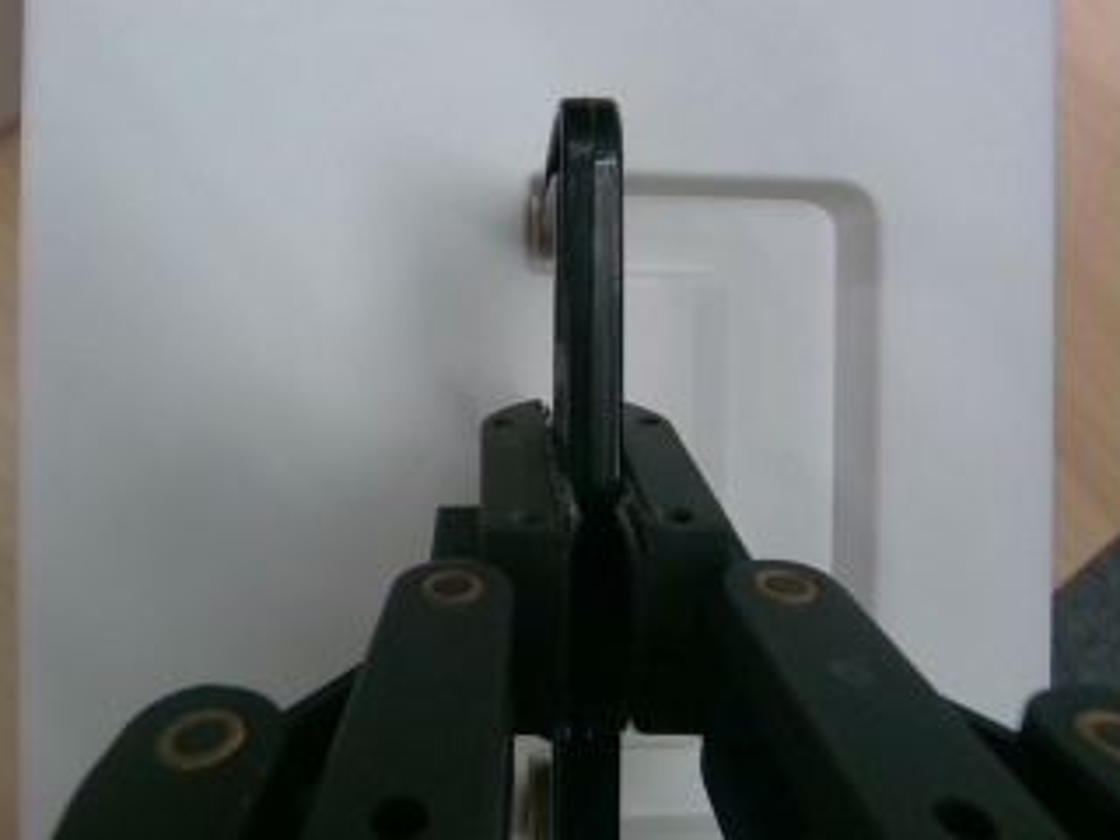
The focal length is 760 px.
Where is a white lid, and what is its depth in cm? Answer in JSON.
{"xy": [285, 351], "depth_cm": 14.5}
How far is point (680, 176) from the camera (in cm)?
16.1
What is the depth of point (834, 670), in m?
0.060
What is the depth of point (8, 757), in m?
0.213
